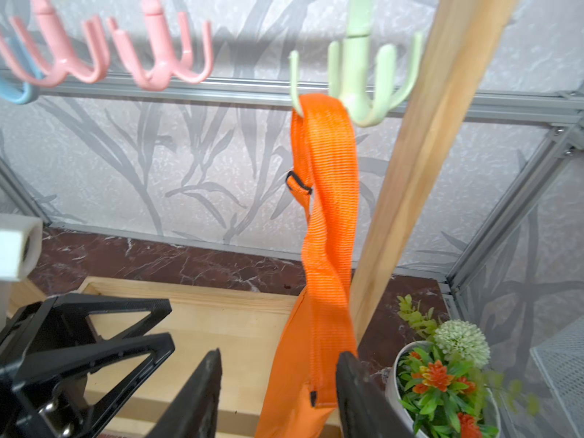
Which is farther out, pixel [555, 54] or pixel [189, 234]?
pixel [189, 234]
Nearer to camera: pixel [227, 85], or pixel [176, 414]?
pixel [176, 414]
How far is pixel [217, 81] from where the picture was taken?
0.414 meters
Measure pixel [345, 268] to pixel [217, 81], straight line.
0.392 meters
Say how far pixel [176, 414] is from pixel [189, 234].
0.690 meters
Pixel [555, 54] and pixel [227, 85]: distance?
0.476 meters
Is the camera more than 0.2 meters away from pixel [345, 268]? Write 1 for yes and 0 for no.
0
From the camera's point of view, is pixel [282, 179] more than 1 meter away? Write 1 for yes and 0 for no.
0
